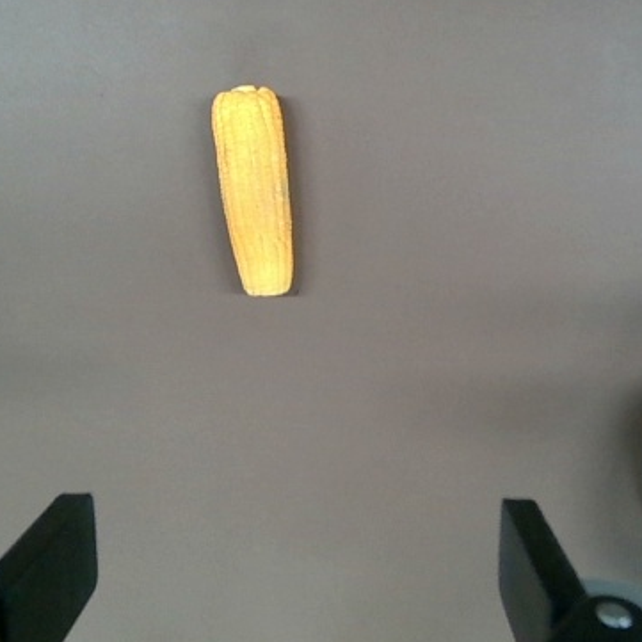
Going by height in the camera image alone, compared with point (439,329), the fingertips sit lower.
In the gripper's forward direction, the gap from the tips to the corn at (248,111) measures 0.338 m.
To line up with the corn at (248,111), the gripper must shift left.
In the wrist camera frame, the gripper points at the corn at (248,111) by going up.
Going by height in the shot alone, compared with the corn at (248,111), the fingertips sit lower.
